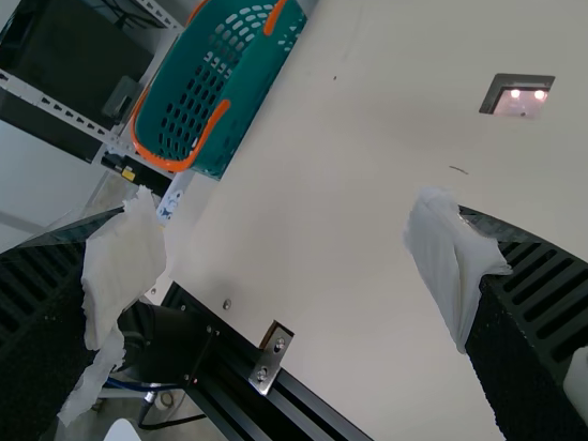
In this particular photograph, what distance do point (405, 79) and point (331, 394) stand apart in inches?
15.23

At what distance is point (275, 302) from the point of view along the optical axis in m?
0.527

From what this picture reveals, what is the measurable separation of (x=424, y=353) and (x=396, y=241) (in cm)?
12.1

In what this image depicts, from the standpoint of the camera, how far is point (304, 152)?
592 millimetres

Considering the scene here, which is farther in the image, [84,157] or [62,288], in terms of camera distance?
[84,157]

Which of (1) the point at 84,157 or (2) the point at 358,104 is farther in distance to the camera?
(1) the point at 84,157

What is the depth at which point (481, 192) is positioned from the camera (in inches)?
16.35

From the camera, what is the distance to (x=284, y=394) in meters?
0.483

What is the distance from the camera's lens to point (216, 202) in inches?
26.67

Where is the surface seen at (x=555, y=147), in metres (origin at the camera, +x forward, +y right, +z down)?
(0.385, 0.248, -0.070)

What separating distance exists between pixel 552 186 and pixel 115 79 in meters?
1.126

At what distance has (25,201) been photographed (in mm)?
2343

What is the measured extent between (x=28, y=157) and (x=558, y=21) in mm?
2555

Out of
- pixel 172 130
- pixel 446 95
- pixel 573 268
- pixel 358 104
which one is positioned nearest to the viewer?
pixel 573 268

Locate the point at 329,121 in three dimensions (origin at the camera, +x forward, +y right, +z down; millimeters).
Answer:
(584, 50, -138)

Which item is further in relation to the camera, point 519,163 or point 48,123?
point 48,123

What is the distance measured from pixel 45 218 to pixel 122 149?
5.014 feet

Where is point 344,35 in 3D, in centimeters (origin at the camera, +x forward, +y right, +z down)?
(63.3, 7.7, -28.0)

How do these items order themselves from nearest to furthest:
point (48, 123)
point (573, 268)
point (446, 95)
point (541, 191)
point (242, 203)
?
1. point (573, 268)
2. point (541, 191)
3. point (446, 95)
4. point (242, 203)
5. point (48, 123)

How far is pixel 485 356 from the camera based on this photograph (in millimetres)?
76

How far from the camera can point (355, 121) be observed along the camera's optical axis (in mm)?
555

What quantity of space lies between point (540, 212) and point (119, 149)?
112.3 cm

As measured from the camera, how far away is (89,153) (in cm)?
118.7
